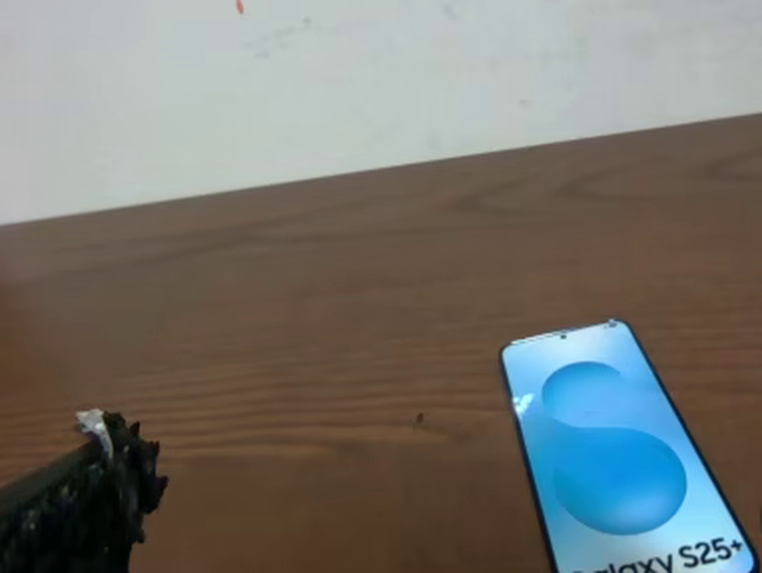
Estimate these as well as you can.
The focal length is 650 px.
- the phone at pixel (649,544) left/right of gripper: right
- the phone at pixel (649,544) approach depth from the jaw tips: 0.106 meters
